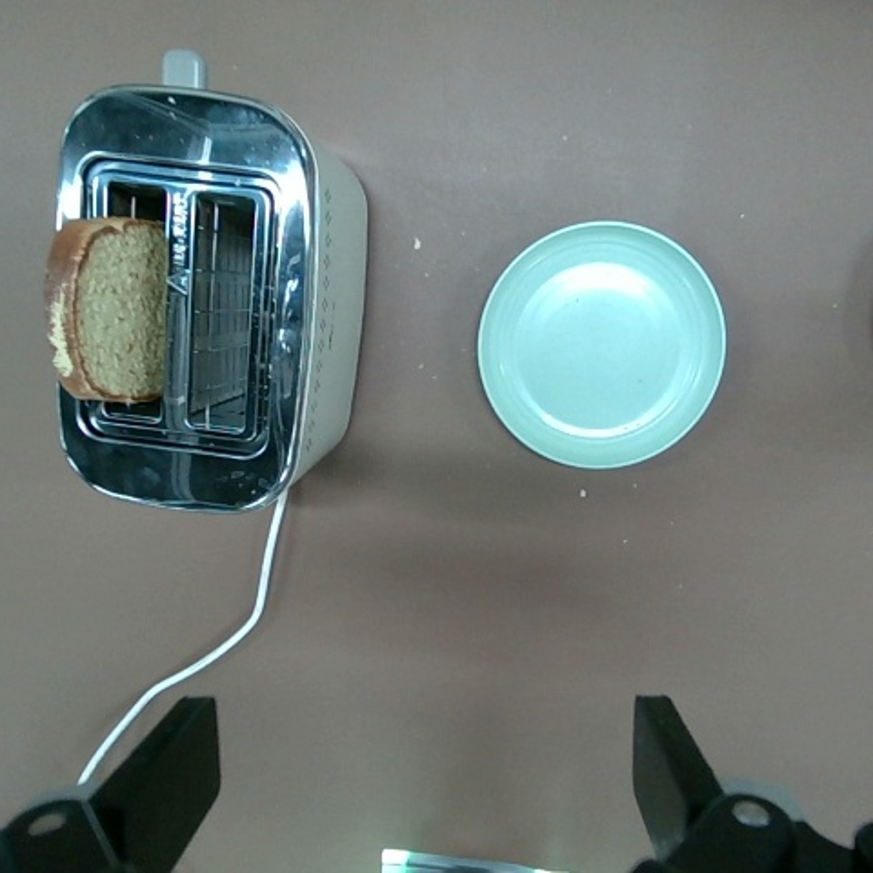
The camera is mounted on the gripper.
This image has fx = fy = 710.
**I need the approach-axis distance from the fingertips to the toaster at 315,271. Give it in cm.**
26.6

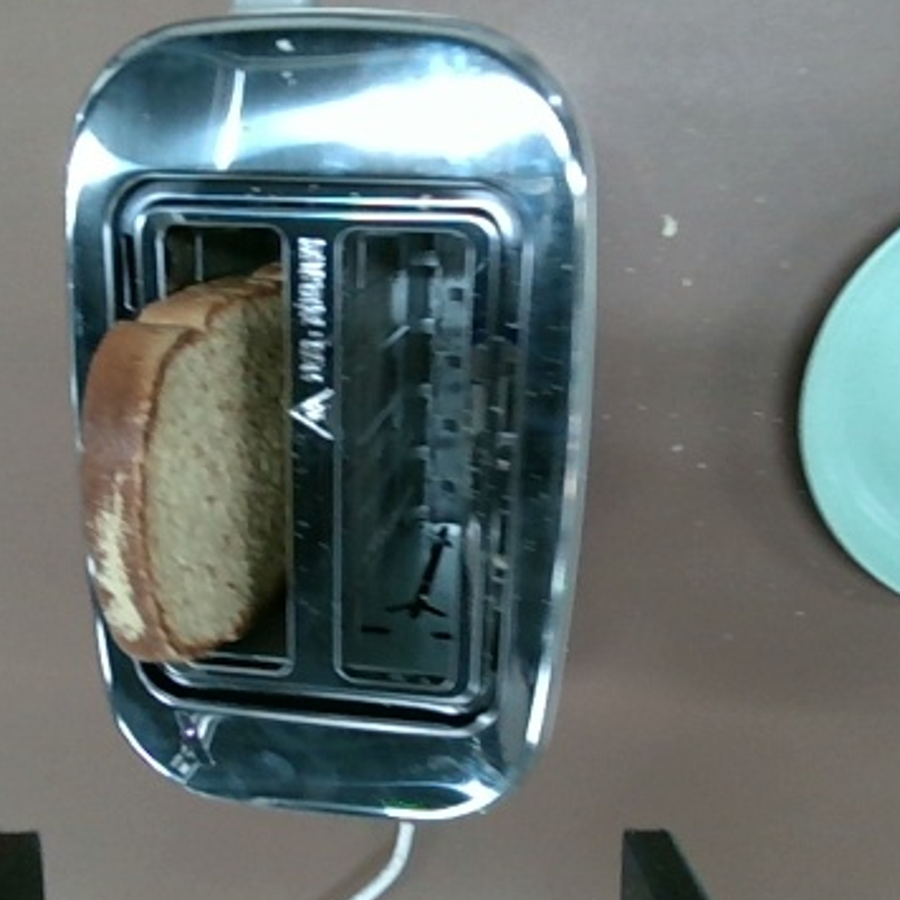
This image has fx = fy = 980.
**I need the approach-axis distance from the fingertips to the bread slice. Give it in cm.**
11.1

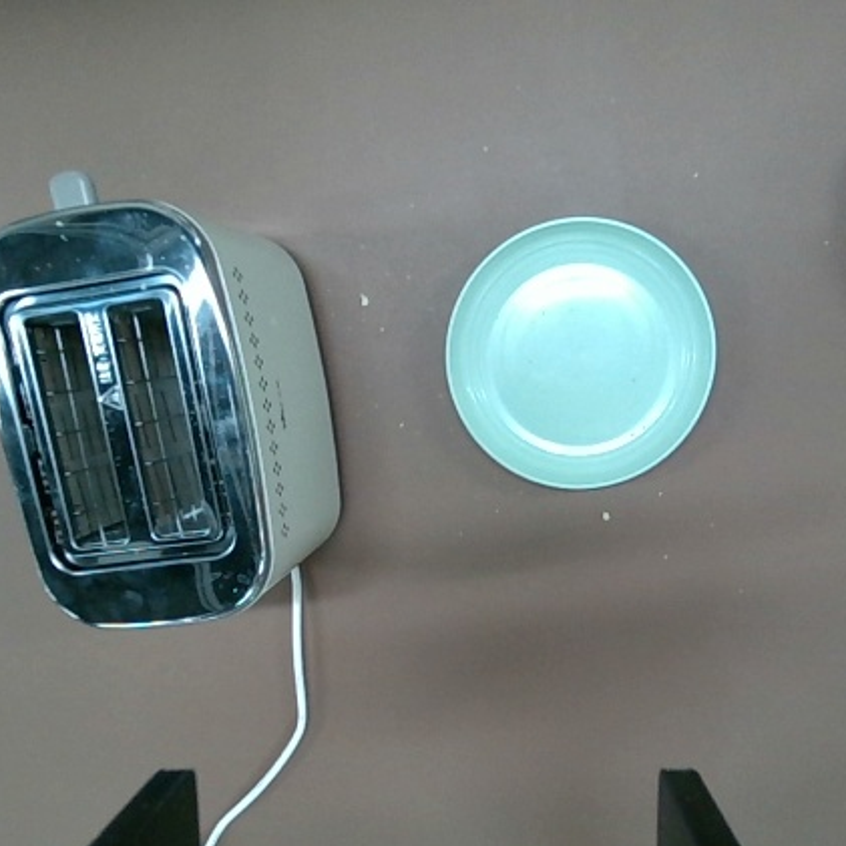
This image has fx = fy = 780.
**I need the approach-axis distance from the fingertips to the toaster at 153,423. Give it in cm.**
30.8

